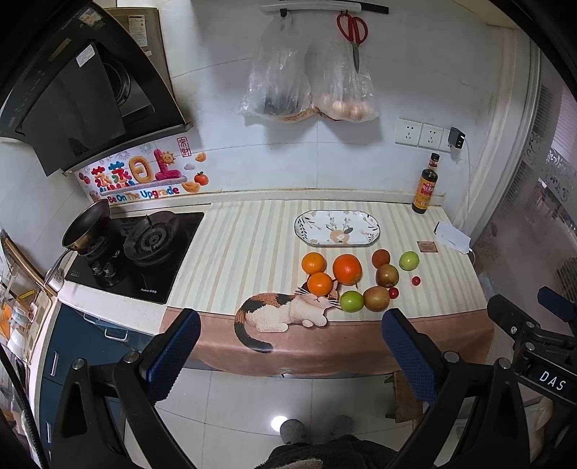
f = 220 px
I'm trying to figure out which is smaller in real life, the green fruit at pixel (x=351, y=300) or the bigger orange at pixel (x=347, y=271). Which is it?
the green fruit
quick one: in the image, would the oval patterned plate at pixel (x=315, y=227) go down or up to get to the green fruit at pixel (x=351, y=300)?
down
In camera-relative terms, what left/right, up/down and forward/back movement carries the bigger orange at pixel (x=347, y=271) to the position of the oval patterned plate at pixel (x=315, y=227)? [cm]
6.1 centimeters to the left, 12.4 centimeters up, 17.6 centimeters forward
